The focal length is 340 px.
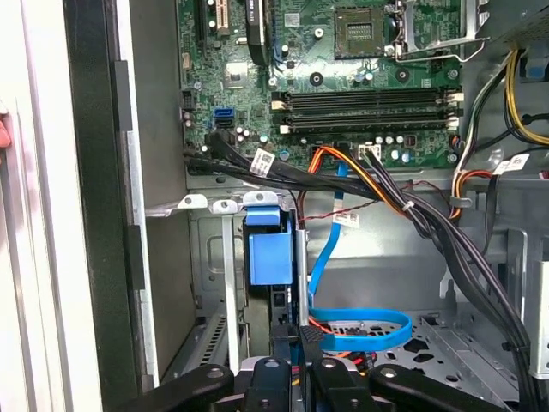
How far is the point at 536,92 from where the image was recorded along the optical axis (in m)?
0.30

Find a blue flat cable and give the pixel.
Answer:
(364, 343)

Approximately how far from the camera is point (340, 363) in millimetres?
114

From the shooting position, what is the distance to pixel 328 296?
0.34 meters

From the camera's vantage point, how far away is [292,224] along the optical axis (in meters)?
0.18

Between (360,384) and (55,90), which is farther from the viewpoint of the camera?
(55,90)

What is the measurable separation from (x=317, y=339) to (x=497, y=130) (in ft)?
0.91

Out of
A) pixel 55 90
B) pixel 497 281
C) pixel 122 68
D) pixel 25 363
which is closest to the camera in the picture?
pixel 122 68

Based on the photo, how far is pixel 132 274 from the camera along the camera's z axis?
0.16 meters

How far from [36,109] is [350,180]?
0.31 m

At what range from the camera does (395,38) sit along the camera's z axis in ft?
0.96

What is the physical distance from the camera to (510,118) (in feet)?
0.89

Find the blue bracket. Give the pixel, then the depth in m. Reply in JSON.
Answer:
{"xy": [267, 258], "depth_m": 0.172}

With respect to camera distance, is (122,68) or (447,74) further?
(447,74)

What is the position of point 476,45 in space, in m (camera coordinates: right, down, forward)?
(0.165, -0.133, 0.272)

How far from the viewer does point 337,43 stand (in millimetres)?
295

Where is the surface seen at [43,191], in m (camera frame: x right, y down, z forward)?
(-0.229, -0.018, 0.337)

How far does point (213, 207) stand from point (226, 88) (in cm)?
17.0

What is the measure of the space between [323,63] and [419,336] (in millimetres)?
257
